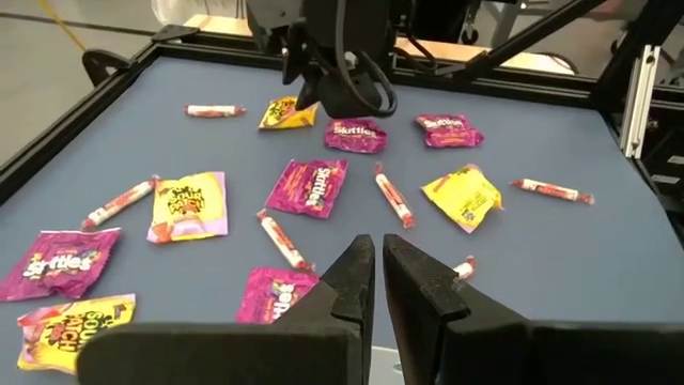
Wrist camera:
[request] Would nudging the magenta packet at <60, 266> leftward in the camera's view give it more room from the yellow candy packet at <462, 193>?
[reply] yes
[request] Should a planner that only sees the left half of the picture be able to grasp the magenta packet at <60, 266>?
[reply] yes
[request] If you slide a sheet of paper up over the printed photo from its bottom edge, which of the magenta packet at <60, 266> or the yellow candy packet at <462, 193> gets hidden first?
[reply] the magenta packet
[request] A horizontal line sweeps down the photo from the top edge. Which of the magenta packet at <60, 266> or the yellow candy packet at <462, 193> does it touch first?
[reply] the yellow candy packet
